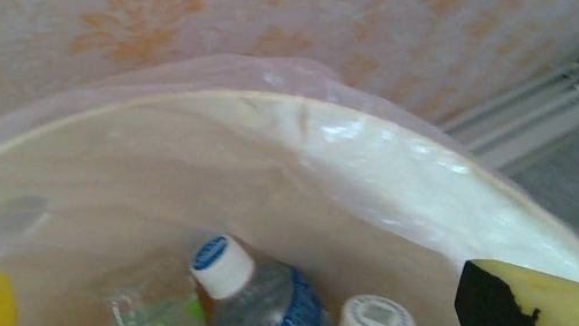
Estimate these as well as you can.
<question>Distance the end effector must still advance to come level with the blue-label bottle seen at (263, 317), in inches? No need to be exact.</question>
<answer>4 inches</answer>
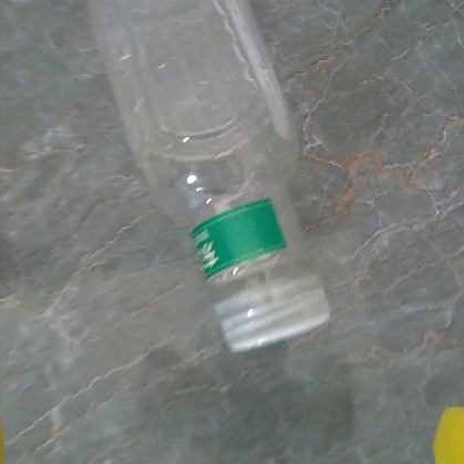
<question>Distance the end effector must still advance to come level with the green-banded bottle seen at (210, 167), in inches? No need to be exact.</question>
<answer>3 inches</answer>
